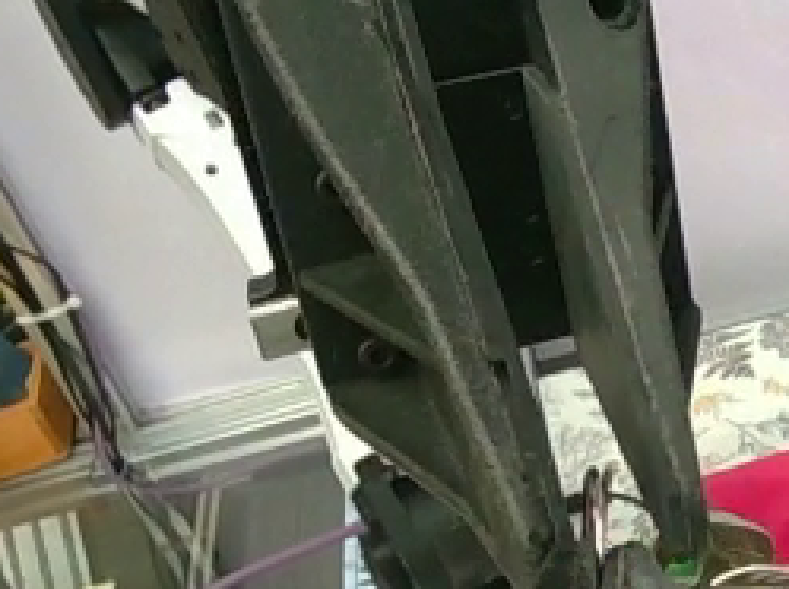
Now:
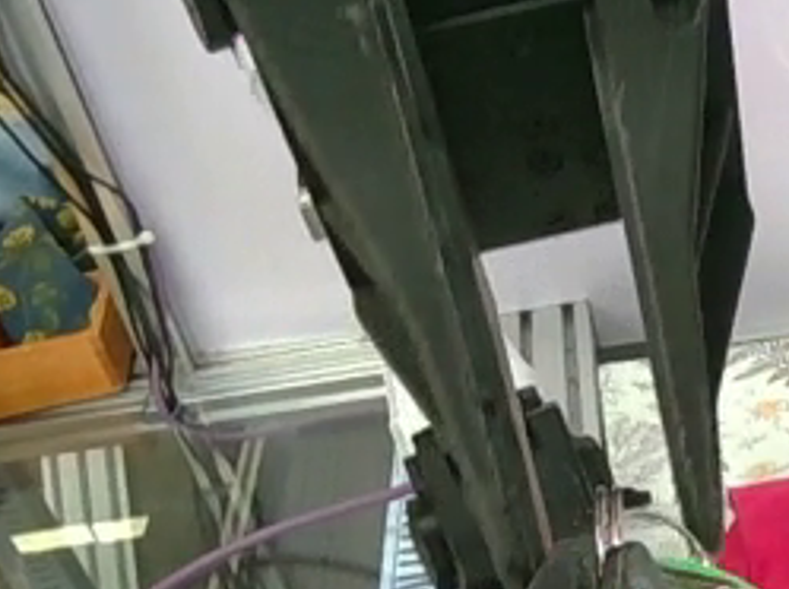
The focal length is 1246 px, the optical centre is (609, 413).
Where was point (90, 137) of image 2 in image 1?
[5, 209]
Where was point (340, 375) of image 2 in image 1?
[280, 417]
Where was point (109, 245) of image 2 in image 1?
[37, 314]
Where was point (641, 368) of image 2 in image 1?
[579, 377]
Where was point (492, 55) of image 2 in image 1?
moved
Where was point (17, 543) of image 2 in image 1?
out of view
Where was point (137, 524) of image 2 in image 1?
out of view
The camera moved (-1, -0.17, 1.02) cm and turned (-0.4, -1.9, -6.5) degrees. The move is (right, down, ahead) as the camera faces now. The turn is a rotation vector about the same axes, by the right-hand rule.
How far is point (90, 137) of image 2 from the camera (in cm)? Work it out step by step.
In image 1: (5, 209)
Lens distortion: small
Without the rotation = (5, 209) rotated by (0.4, 1.9, 6.5) degrees = (81, 139)
Parallax in x = 81 − 90 = -9 px, too small to triangulate
Estimated depth ≈ 76.2 cm
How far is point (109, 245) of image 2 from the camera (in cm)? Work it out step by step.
In image 1: (37, 314)
Lens distortion: small
Without the rotation = (37, 314) rotated by (0.4, 1.9, 6.5) degrees = (101, 246)
Parallax in x = 101 − 109 = -8 px, too small to triangulate
Estimated depth ≈ 80.4 cm
